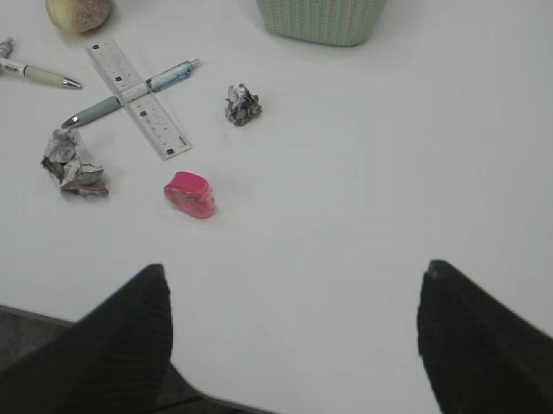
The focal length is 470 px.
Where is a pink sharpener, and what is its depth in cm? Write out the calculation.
Location: (188, 193)
Opposite edges: (168, 183), (214, 204)
Size in pixels = sqrt((214 - 168)^2 + (204 - 183)^2) = 51 px
Real size ≈ 4.0 cm
Depth = focal length * real size / size in pixels = 470 * 4.0 / 51 = 36.9 cm
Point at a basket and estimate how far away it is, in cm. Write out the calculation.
Location: (320, 2)
Opposite edges: (257, 5), (385, 5)
Size in pixels = 385 - 257 = 128 px
Real size ≈ 13.5 cm
Depth = focal length * real size / size in pixels = 470 * 13.5 / 128 = 49.6 cm
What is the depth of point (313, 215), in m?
0.40
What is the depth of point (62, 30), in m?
0.52
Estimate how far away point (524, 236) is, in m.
0.39
